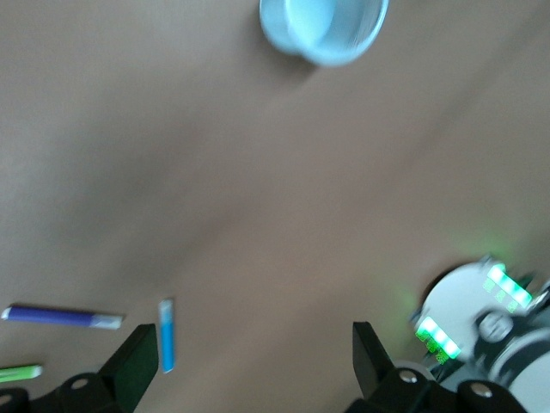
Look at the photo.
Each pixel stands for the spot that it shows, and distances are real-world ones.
Input: Length of the straight line joining pixel (x=204, y=84) and pixel (x=198, y=243)?
Output: 19.9 cm
Input: Length of the straight line joining pixel (x=436, y=379) and pixel (x=100, y=164)?
Output: 72.7 cm
Input: Length of the straight line joining pixel (x=468, y=111) and pixel (x=311, y=92)?
Output: 23.3 cm
Input: Which one is deeper in the image, pixel (x=204, y=84) or pixel (x=168, y=327)?
Output: Pixel (x=168, y=327)
Input: Camera-wise, pixel (x=436, y=379) or pixel (x=100, y=164), which is closer?
Output: Pixel (x=100, y=164)
Input: Tell me if pixel (x=311, y=92) is nearer to the camera than 20 cm.
Output: No
